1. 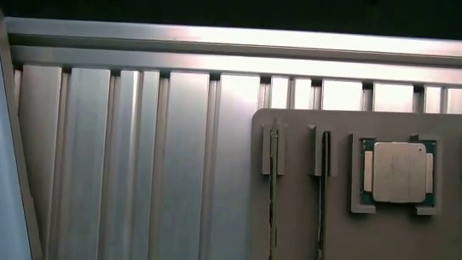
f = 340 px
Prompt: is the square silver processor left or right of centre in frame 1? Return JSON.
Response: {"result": "right"}

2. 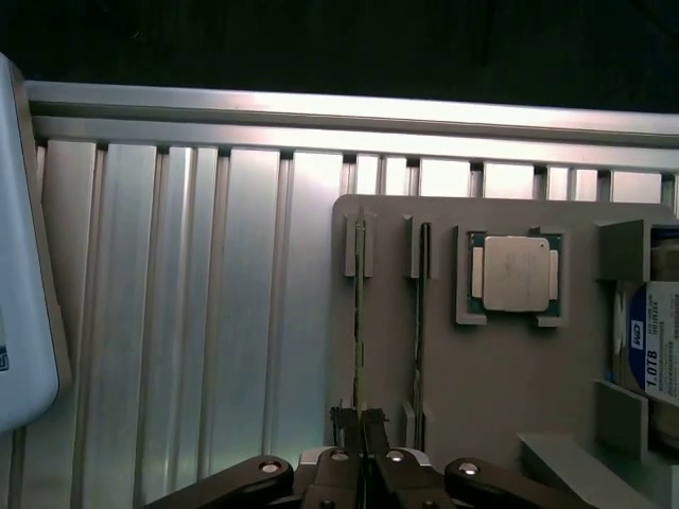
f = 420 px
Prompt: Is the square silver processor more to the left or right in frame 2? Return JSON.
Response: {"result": "right"}

